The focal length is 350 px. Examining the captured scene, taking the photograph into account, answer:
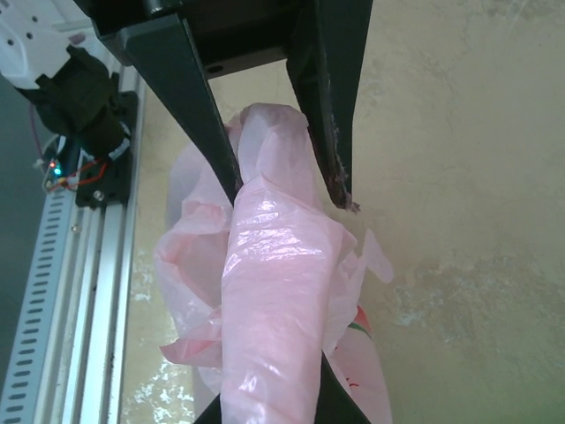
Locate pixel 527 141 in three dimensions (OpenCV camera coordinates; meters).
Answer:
(0.318, -0.088, 0.444)

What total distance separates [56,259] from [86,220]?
2.32 inches

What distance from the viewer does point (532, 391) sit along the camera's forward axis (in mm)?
322

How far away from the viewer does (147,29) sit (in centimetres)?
10.1

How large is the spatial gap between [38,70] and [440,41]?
0.546 meters

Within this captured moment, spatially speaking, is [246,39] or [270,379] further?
[246,39]

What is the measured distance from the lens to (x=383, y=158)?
0.454 m

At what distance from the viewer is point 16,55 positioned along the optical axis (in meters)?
0.334

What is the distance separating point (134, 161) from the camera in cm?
49.3

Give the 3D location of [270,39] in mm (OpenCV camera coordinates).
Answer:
(-4, -63, 127)

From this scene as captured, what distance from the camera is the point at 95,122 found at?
0.436 m

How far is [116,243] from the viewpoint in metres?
0.437

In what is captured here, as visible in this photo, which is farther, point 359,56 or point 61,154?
point 61,154

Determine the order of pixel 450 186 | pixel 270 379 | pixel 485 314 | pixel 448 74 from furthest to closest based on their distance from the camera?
pixel 448 74, pixel 450 186, pixel 485 314, pixel 270 379

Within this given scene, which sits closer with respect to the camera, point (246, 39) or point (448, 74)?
point (246, 39)

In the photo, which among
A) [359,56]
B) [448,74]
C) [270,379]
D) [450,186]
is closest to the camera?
[270,379]

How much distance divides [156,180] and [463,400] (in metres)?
0.432

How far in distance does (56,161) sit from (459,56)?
61.6cm

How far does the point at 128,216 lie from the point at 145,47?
1.276 feet

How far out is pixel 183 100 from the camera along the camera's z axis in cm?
11.0

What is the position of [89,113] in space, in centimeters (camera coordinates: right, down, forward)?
(-22.3, -11.3, 40.4)

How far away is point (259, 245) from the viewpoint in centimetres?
10.9

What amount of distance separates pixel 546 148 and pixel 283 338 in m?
0.499
